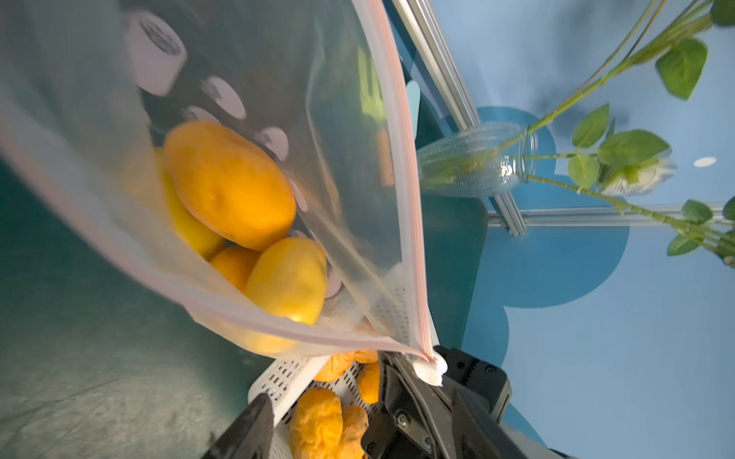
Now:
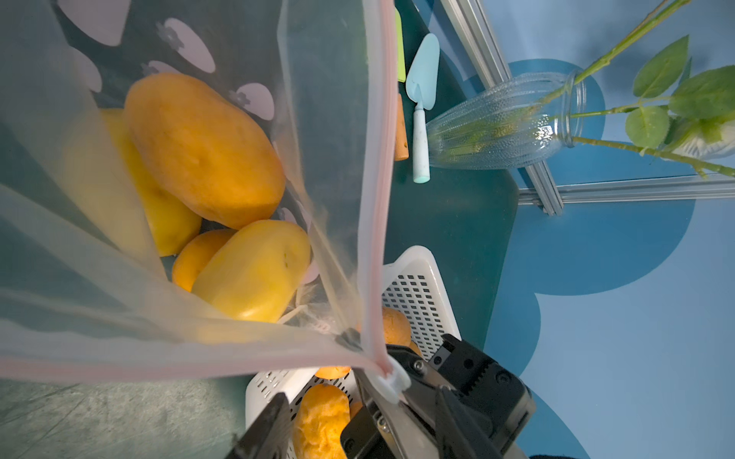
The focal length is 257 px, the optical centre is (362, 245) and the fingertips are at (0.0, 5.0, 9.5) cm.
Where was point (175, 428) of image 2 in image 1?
[182, 429]
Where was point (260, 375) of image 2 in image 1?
[261, 379]
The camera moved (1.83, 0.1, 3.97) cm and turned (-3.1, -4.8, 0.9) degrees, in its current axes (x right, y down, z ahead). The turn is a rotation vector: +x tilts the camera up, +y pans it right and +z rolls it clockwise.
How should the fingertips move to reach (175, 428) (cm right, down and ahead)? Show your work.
Match in image 1: (182, 429)
Lens distortion: small
Corrected for the turn = (182, 429) rotated by (3.1, 4.8, -0.9) degrees = (220, 403)
Disparity in x = 220 - 175 = 45 px
Pixels from centre = 220 - 362 = -142 px
Depth = (focal length * move right - pixels from centre * move ahead) / disparity = (257 * 1.83 - (-142) * 3.97) / 45 = (470.31 - (-563.74)) / 45 = 1034.05 / 45 = 23.0 cm
Right of the camera: about -16.9 cm
Down from the camera: about 15.4 cm
Offset = (right, down, depth) - fingertips = (-16.9, 15.4, 23.0) - (0.0, 5.0, 9.5) = (-16.9, 10.4, 13.5) cm
Between the fingers? no
